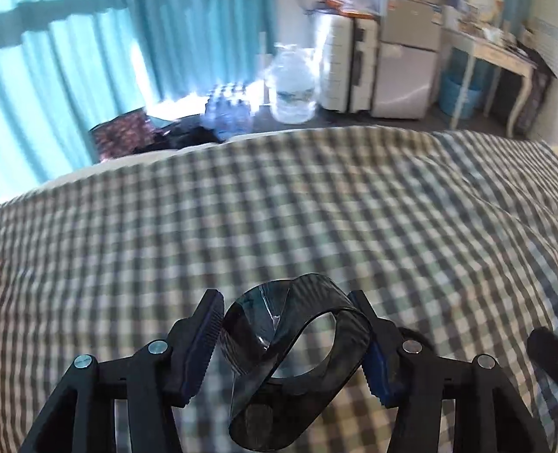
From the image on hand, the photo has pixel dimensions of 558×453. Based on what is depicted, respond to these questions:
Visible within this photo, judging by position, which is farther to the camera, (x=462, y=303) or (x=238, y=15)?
(x=238, y=15)

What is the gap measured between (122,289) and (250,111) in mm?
1340

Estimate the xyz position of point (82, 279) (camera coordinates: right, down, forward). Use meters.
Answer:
(-0.161, 0.043, 0.172)

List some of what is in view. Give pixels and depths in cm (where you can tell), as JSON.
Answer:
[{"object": "big water bottle", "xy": [294, 90]}, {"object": "checked blanket", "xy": [250, 234], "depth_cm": 19.3}]

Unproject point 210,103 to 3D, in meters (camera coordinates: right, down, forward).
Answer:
(-0.362, -0.644, 1.266)

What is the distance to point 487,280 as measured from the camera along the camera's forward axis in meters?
0.158

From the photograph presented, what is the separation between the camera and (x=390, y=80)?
1281 mm

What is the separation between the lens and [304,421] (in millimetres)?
75

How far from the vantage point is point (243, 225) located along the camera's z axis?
0.650 feet

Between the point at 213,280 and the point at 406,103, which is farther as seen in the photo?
the point at 406,103

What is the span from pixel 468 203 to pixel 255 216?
0.630ft

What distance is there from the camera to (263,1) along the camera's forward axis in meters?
1.207

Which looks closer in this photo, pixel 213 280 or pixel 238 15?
pixel 213 280

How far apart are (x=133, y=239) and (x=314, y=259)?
14.2 cm

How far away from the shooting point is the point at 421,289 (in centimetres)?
16.1

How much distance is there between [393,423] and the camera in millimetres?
114

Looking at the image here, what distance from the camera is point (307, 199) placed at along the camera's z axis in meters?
0.207

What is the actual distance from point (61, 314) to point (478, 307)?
0.315m
